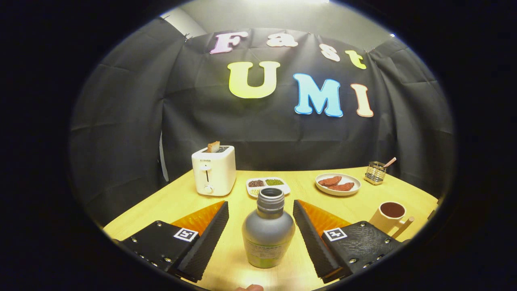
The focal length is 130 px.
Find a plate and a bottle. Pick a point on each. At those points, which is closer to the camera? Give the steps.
Plate: at (253, 190), depth ≈ 43.8 cm
Bottle: at (268, 225), depth ≈ 10.8 cm
Depths: 10.8 < 43.8
Closer: bottle
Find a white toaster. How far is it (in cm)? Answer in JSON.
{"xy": [212, 164], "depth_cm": 36.1}
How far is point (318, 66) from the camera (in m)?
0.67
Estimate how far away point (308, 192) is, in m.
0.44
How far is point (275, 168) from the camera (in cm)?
75.3
